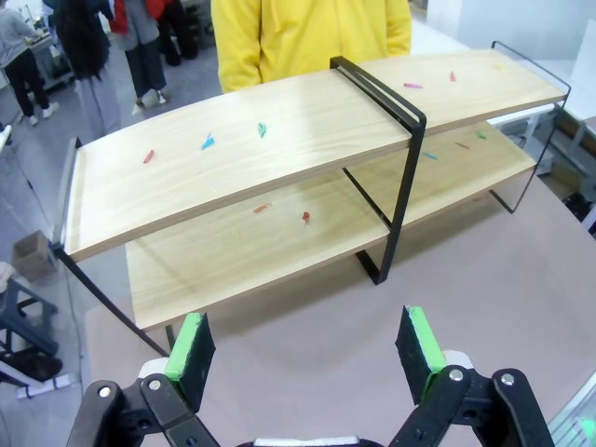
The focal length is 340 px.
Distance, the point at x=263, y=136 to the point at x=565, y=160?
A) 5.722 m B) 3.959 m C) 2.739 m
C
Please compute the straight-line distance between the point at x=199, y=328 and the point at x=589, y=258.
A) 0.907 m B) 1.709 m
A
Which of the point at x=517, y=87 and the point at x=95, y=281 is the camera farther from?
A) the point at x=95, y=281 B) the point at x=517, y=87
A
If I'm looking through this camera, how far away is the point at x=565, y=160?
A) 2.023 m B) 1.198 m
A
When you look at this picture and think about how far things are from the camera, which would you say is nearer, the point at x=263, y=136 or the point at x=589, y=258?
A) the point at x=589, y=258 B) the point at x=263, y=136
B
what is distance of the point at x=199, y=328 to the camera
A) 0.123 m B) 0.177 m
A
What's the length of the vector from the point at x=148, y=69 to the point at x=95, y=281?
A) 1.789 m B) 0.895 m C) 0.632 m D) 1.265 m
A
